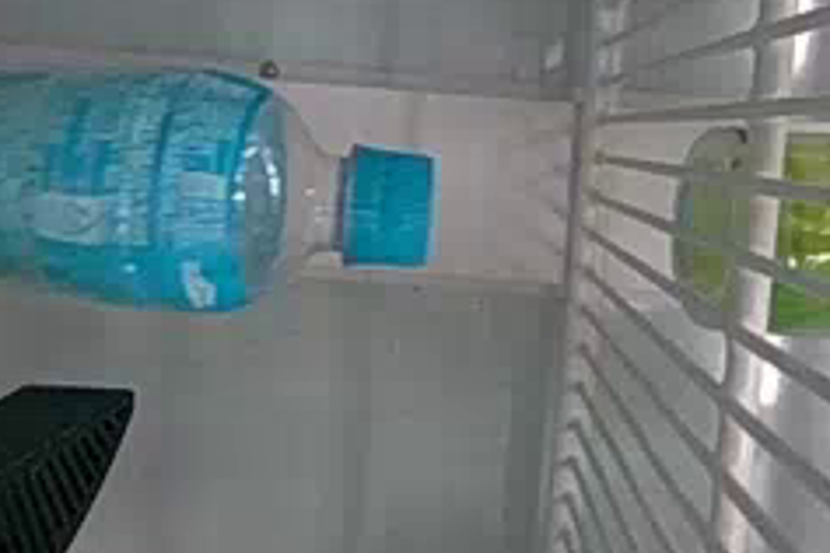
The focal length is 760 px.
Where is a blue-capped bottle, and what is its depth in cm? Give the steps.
Position in the image: (145, 190)
Opposite edges: (94, 300), (110, 76)
Apparent size = √((110 − 94)² + (300 − 76)²) = 225 px
Real size ≈ 5.5 cm
Distance from the camera = focal length × real size / apparent size = 760 × 5.5 / 225 = 18.6 cm
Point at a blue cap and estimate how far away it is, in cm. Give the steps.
Position in the image: (390, 176)
Opposite edges: (388, 152), (388, 264)
Apparent size = 264 − 152 = 112 px
Real size ≈ 2.9 cm
Distance from the camera = focal length × real size / apparent size = 760 × 2.9 / 112 = 19.7 cm
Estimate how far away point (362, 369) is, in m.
0.364
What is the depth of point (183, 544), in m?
0.371
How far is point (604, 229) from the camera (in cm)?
31.5
